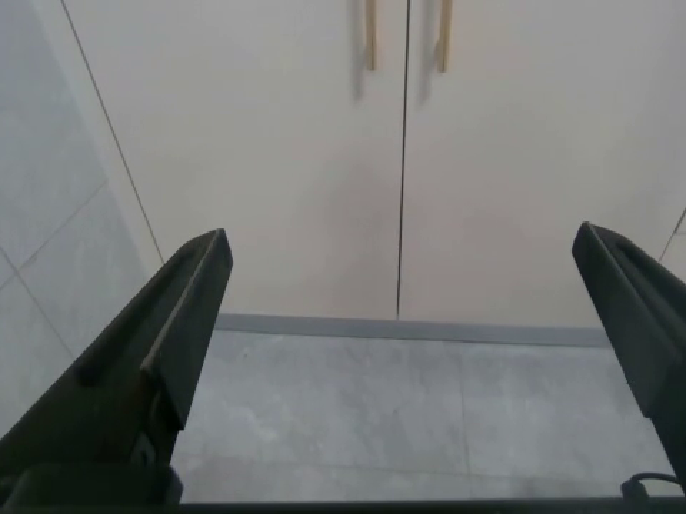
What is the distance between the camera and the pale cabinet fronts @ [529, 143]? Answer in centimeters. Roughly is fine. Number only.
62
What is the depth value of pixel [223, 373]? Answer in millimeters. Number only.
949
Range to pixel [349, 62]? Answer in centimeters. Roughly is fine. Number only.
57
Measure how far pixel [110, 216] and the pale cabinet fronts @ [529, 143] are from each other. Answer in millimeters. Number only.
615
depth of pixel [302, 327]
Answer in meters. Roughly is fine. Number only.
0.99
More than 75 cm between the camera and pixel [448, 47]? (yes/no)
no
